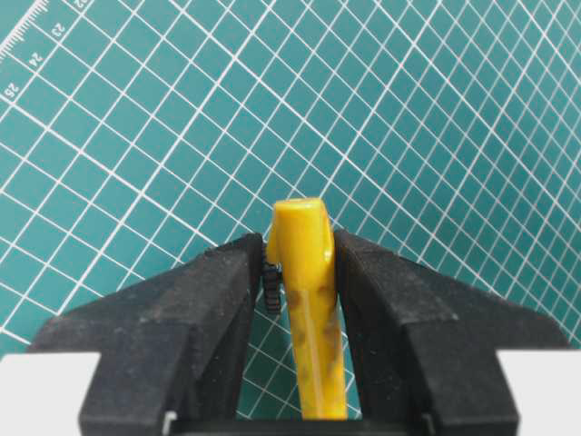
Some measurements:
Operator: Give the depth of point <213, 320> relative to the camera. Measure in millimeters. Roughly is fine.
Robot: 88 millimetres
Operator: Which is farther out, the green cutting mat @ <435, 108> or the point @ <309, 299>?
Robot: the green cutting mat
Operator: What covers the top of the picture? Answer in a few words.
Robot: a green gridded mat
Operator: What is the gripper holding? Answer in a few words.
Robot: a long yellow object
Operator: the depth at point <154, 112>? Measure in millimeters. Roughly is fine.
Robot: 155 millimetres
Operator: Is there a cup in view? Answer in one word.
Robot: No
